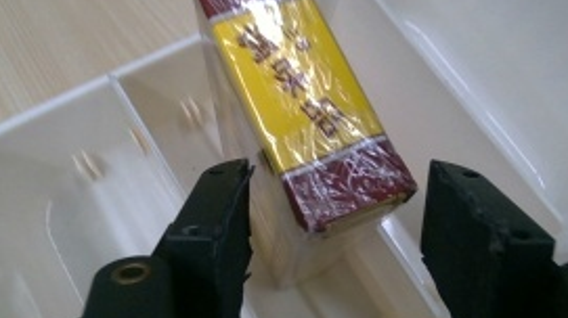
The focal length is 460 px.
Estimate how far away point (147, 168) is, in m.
0.204
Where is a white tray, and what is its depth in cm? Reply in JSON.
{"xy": [539, 76], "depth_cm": 20.3}
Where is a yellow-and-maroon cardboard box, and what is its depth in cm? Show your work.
Location: (338, 166)
Edges: (248, 115), (348, 67)
Size in the image = √((348 - 248)² + (115 - 67)²) = 111 px
True size ≈ 2.3 cm
Depth = focal length · true size / size in the image = 460 · 2.3 / 111 = 9.5 cm
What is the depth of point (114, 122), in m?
0.184
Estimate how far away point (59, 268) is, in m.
0.185
